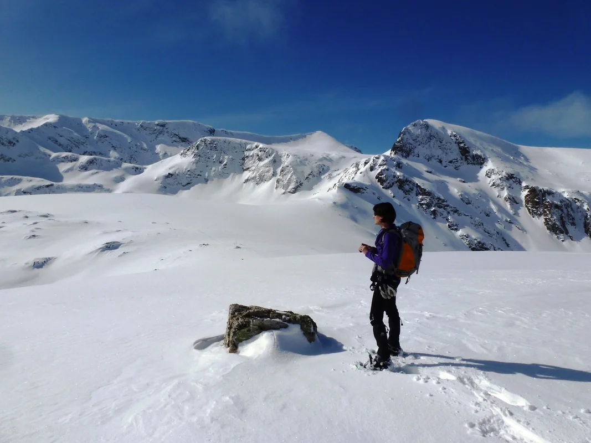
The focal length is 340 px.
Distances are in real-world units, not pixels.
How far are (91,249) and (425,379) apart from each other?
39923 millimetres

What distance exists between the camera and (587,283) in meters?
10.5

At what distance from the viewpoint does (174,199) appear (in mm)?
68625

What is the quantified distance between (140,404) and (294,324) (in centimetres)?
250

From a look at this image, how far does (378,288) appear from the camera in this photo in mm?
5105

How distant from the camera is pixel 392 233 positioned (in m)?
4.86

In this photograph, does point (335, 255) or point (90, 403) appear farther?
point (335, 255)

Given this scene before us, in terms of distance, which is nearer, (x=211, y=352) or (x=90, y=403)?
(x=90, y=403)

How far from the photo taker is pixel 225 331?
635 cm

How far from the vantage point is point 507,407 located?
3.61 m

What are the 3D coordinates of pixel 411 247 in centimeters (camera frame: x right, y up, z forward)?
(163, -37, 482)

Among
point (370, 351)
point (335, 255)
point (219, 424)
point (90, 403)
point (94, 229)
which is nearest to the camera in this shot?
point (219, 424)

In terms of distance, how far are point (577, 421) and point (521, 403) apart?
0.47m

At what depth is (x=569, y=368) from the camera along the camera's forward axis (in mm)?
4676

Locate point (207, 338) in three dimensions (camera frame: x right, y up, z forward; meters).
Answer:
(-1.61, -2.15, 6.30)

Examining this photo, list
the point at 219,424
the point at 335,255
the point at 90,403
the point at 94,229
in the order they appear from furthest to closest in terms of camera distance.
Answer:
the point at 94,229 → the point at 335,255 → the point at 90,403 → the point at 219,424

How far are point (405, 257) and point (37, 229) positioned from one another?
5130 centimetres

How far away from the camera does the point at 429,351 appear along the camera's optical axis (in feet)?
17.9

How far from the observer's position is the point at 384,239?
491cm

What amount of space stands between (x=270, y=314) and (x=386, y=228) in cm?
255

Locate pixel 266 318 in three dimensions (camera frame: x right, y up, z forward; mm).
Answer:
(-503, -1655, 5891)

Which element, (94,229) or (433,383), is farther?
(94,229)

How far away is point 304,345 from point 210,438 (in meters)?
2.47
